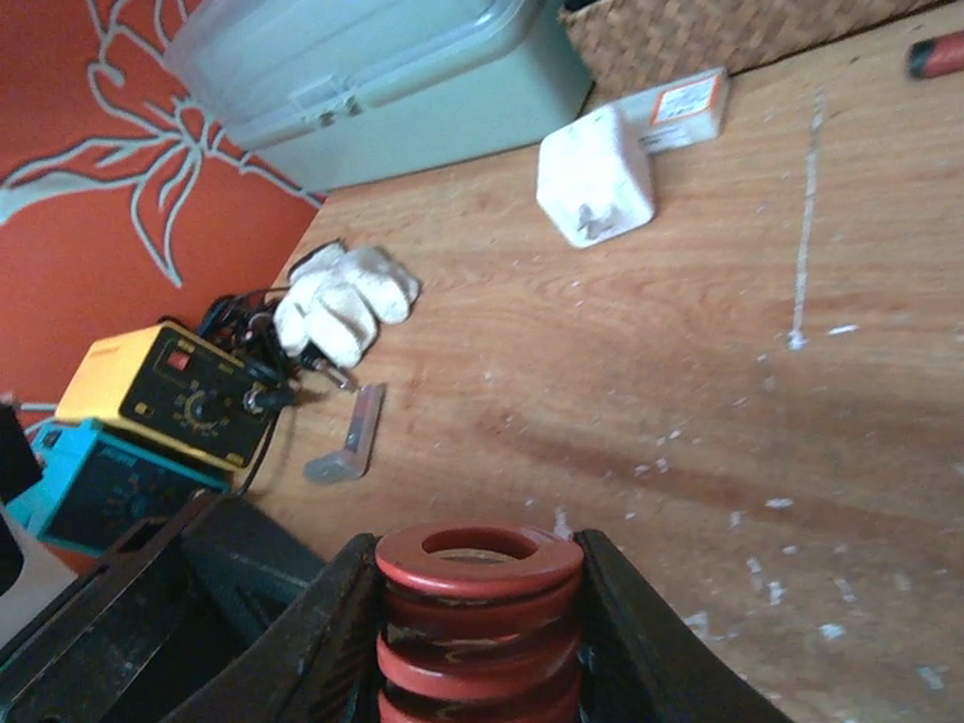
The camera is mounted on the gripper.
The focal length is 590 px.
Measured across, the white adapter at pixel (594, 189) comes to 7 cm.
